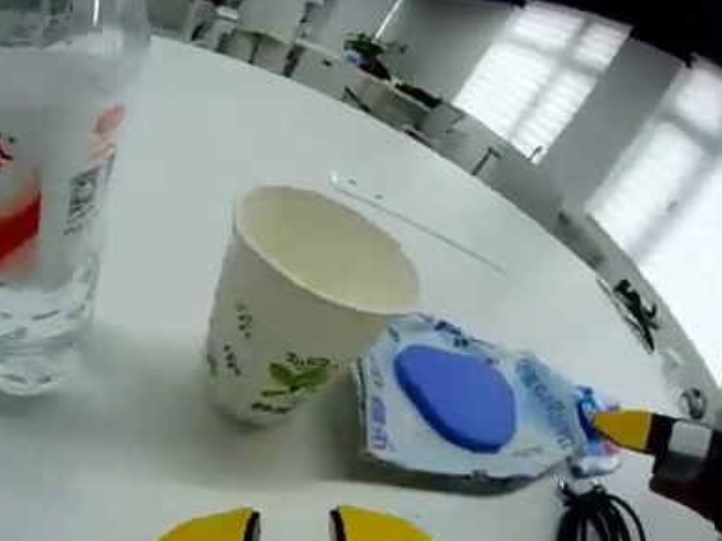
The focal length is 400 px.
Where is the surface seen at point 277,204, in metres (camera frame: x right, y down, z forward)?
(-0.030, -0.025, 0.143)

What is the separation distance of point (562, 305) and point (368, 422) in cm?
61.5

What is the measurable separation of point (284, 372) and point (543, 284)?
0.65 metres

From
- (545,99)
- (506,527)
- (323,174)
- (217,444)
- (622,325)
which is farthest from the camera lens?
(545,99)

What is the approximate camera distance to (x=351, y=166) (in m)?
0.52

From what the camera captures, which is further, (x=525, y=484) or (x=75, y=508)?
(x=525, y=484)

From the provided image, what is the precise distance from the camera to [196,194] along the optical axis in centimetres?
27.1

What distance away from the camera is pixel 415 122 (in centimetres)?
346.8

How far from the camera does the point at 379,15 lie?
17.017 feet

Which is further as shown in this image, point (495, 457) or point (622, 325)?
point (622, 325)

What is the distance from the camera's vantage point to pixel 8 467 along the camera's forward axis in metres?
0.08

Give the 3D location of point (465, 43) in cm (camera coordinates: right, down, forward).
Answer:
(147.5, -302.1, 448.7)

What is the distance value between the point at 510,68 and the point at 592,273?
326.1 centimetres

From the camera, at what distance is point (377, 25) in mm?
5275

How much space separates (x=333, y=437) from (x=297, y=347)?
0.249 feet

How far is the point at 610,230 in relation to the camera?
247.4 centimetres

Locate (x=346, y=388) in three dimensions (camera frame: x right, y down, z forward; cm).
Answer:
(-0.7, 6.2, 20.2)

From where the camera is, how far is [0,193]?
2.23 inches

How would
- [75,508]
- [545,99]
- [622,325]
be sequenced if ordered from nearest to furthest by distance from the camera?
[75,508] < [622,325] < [545,99]

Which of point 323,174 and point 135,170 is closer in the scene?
point 135,170

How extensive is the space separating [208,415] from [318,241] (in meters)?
0.09

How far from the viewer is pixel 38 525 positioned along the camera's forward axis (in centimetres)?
7.3

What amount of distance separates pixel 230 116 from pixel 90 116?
430 mm
